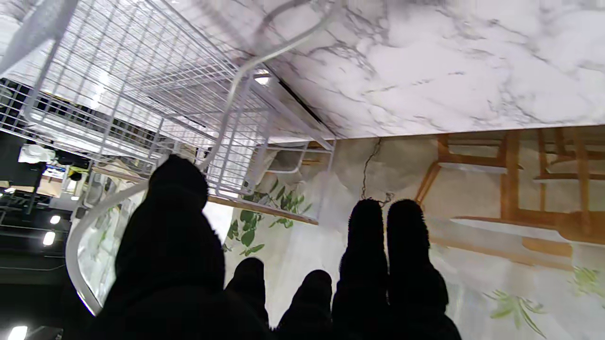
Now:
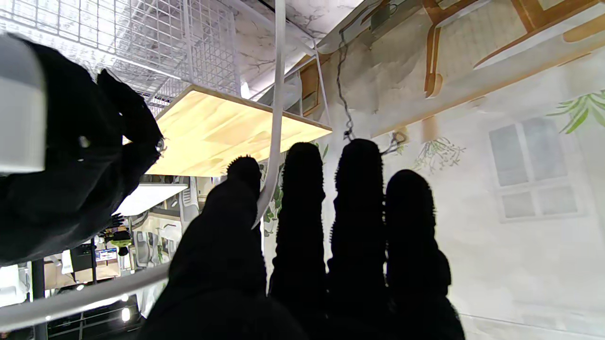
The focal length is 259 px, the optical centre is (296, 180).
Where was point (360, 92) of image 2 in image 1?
[358, 177]
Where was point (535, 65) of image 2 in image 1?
[493, 248]
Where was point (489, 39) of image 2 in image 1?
[472, 203]
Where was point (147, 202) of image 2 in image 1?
[120, 152]
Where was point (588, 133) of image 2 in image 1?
[504, 327]
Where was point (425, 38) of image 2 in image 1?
[426, 168]
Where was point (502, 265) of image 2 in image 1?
out of view
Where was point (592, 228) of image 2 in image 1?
out of view
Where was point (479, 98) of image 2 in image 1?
[444, 247]
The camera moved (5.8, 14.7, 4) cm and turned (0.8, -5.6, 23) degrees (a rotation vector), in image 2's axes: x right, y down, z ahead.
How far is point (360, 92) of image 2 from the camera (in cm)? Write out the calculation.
Match in image 1: (358, 177)
Lens distortion: small
Corrected for the turn = (358, 177) rotated by (-0.8, 5.6, -23) degrees = (379, 151)
Parallax in y = 151 − 92 = 59 px
Pixels from centre = 151 − 180 = -29 px
Depth = (focal length × move down − pixels from centre × move ahead) / parallax = (259 × 14.7 − (-29) × 4) / 59 = (3807.3 − (-116)) / 59 = 3923.3 / 59 = 66.5 cm
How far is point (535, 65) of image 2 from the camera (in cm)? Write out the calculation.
Match in image 1: (493, 248)
Lens distortion: small
Corrected for the turn = (493, 248) rotated by (-0.8, 5.6, -23) degrees = (549, 163)
Parallax in y = 163 − 65 = 98 px
Pixels from centre = 163 − 180 = -17 px
Depth = (focal length × move down − pixels from centre × move ahead) / parallax = (259 × 14.7 − (-17) × 4) / 98 = (3807.3 − (-68)) / 98 = 3875.3 / 98 = 39.5 cm
